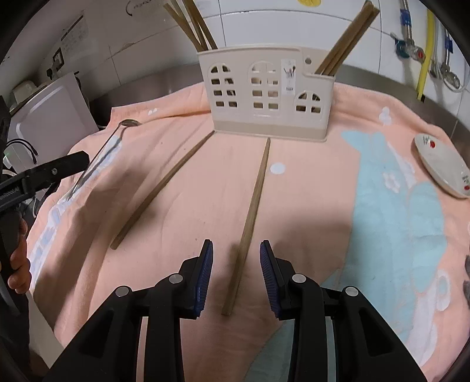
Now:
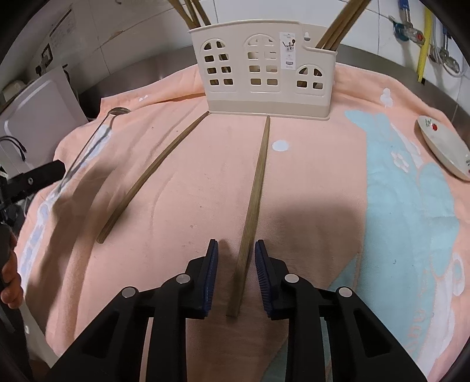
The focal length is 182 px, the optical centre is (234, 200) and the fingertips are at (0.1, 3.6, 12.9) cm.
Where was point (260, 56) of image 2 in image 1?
[263, 82]
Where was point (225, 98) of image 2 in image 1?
[229, 119]
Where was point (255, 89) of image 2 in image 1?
[257, 112]
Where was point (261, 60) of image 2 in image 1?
[264, 85]
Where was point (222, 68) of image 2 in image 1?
[228, 91]
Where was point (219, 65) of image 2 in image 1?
[224, 88]
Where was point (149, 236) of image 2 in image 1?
[159, 246]
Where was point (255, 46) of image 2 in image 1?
[258, 72]
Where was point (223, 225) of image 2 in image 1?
[221, 239]
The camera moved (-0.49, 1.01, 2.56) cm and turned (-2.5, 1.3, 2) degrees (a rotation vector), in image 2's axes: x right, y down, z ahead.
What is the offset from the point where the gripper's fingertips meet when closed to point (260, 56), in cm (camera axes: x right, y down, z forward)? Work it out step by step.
In image 1: (263, 82)
Lens distortion: too large to triangulate
Depth by eye ≈ 17.0 cm
Right of the camera ≈ 3.2 cm
Down from the camera ≈ -17.6 cm
From the fingertips = (right, down, depth) - fingertips = (3.2, -17.6, 17.0) - (0.1, 3.6, 12.9) = (3.1, -21.2, 4.1) cm
Is that point where the fingertips would close? no
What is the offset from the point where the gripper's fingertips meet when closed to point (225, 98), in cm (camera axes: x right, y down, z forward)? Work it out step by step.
In image 1: (229, 119)
Lens distortion: too large to triangulate
Depth by eye ≈ 23.7 cm
Right of the camera ≈ -1.3 cm
Down from the camera ≈ -14.9 cm
From the fingertips = (right, down, depth) - fingertips = (-1.3, -14.9, 23.7) - (0.1, 3.6, 12.9) = (-1.4, -18.5, 10.8) cm
Is that point where the fingertips would close? no
